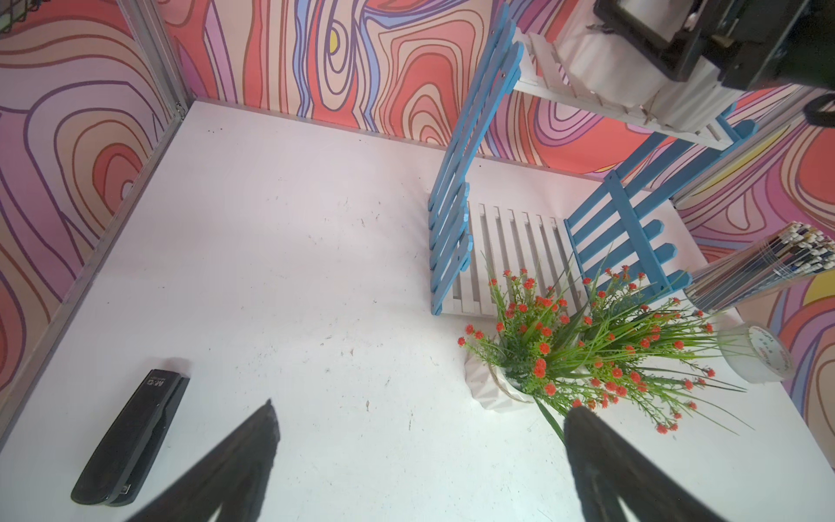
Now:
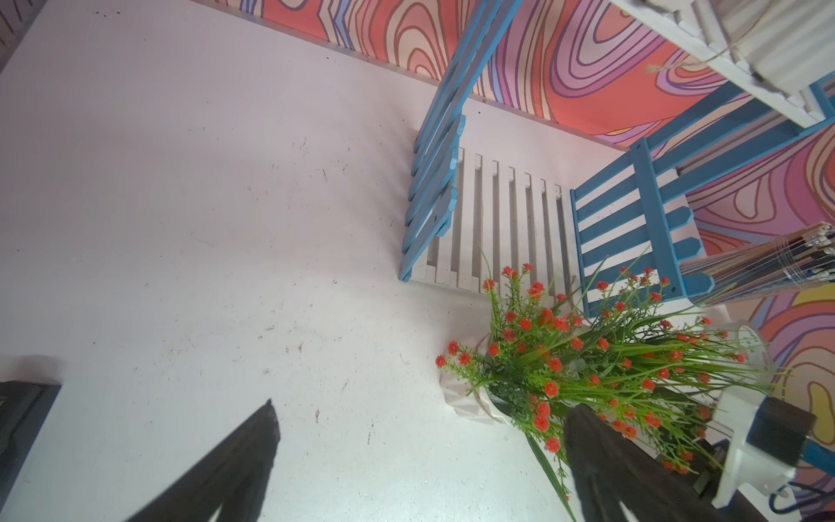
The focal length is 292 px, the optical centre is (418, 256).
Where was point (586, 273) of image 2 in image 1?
[589, 287]
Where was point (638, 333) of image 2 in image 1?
[625, 318]
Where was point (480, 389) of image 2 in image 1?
[497, 370]
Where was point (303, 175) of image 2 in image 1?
[347, 224]
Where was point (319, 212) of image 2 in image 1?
[360, 250]
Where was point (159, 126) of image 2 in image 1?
[248, 199]
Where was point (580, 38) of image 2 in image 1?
[554, 102]
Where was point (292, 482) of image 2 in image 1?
[351, 458]
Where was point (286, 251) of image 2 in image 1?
[337, 280]
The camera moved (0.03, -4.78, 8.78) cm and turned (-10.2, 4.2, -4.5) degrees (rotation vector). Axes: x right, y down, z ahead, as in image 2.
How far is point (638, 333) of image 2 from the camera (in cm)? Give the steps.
Same point in image 1: (625, 318)
Lens distortion: small
Without the rotation = (625, 318) rotated by (10.2, -4.2, 4.5) degrees = (587, 278)
Shift in y = 278 - 333 = -55 px
Pixels from centre = 278 - 256 = 22 px
Depth = (focal length * move down - pixels from centre * move ahead) / shift = (292 * (-4.78) - 22 * 8.78) / (-55) = (-1395.76 - 193.16) / (-55) = -1588.92 / (-55) = 28.9 cm
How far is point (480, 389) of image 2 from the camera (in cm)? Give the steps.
Same point in image 1: (497, 370)
Lens distortion: small
Without the rotation = (497, 370) rotated by (10.2, -4.2, 4.5) degrees = (464, 317)
Shift in y = 317 - 389 = -72 px
Pixels from centre = 317 - 256 = 61 px
Depth = (focal length * move down - pixels from centre * move ahead) / shift = (292 * (-4.78) - 61 * 8.78) / (-72) = (-1395.76 - 535.58) / (-72) = -1931.34 / (-72) = 26.8 cm
